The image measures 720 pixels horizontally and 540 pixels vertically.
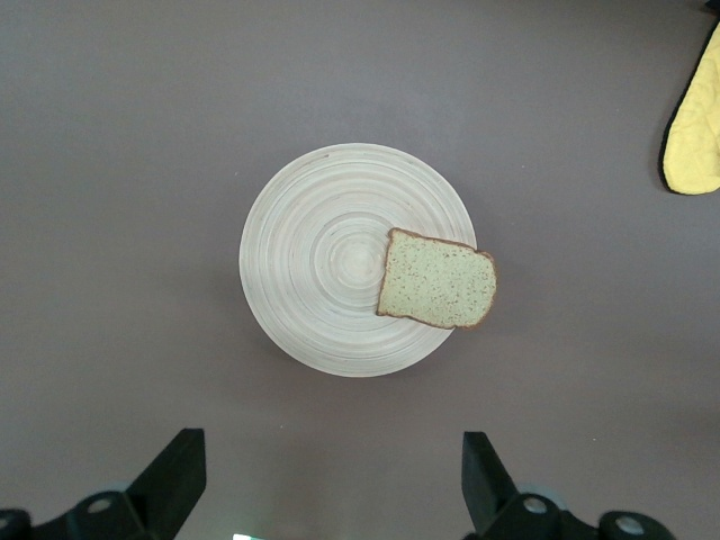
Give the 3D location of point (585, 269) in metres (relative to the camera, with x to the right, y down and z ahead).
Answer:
(0.302, -0.008, 0.589)

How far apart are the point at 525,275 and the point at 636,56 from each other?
30.3 centimetres

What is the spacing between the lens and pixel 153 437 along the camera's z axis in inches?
24.72

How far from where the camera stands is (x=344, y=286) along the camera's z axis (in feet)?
1.917

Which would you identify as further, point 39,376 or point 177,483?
point 39,376

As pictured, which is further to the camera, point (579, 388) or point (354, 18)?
point (579, 388)

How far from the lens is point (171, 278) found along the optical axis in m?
0.588

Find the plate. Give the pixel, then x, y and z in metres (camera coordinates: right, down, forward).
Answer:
(326, 270), at (-0.049, -0.006, 0.579)

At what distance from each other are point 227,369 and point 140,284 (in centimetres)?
16.6

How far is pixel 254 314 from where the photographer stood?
56.2 centimetres

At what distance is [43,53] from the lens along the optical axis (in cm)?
53.4

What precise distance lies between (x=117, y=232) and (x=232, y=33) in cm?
29.5

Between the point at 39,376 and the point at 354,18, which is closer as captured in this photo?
the point at 354,18

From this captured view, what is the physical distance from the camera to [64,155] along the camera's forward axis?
21.88 inches

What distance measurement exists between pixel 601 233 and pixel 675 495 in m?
0.424

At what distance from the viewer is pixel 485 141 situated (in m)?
0.560

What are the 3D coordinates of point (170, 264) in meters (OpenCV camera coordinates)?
(-0.260, -0.014, 0.585)

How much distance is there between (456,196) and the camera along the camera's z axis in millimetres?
532
